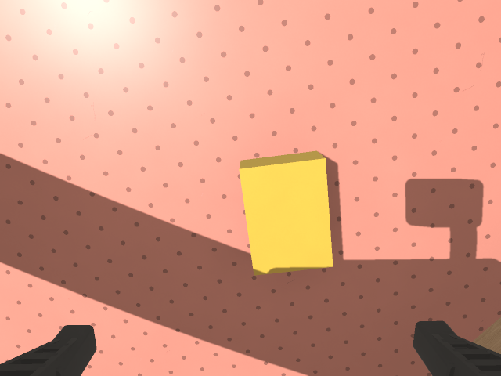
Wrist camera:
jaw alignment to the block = right 2.0 cm, up 1.2 cm
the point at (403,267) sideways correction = right 10.4 cm
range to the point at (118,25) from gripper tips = 17.9 cm
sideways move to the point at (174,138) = left 4.8 cm
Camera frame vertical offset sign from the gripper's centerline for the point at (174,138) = up
